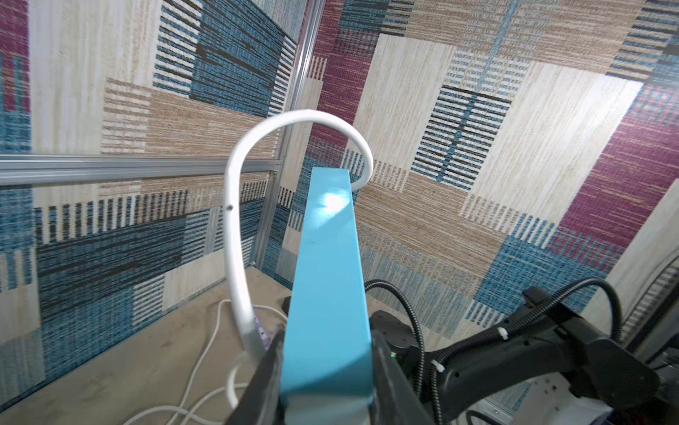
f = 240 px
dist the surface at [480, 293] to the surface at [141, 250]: 852 mm
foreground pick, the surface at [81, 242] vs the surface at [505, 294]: the surface at [81, 242]
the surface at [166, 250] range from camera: 566 mm
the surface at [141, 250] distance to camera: 508 mm
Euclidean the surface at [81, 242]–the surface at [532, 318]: 703 mm
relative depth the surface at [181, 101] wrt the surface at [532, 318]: 142 mm
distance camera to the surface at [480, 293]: 665 mm
